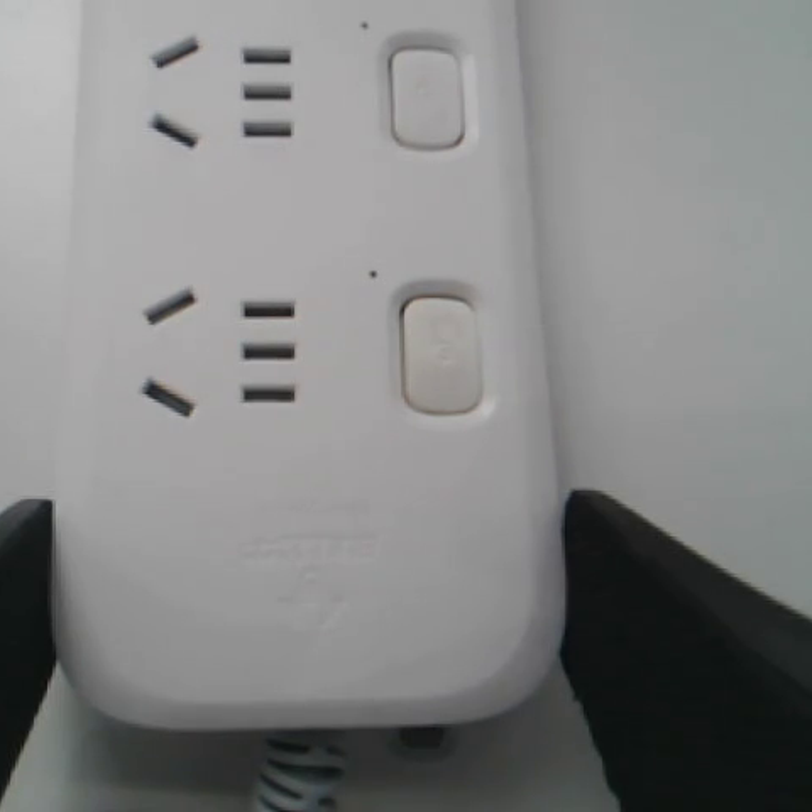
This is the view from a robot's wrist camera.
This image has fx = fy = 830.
left or right of the jaws: the switch at (x=442, y=354)
right
In the wrist cam, what up/down offset separates the end effector's pointing axis from the power strip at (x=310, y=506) (inches)? Digits only. Positive means down.
-0.7
Gripper frame: the switch at (x=442, y=354)'s up/down offset from the tool axis (inches)? Digits only. Positive means down.
-1.3
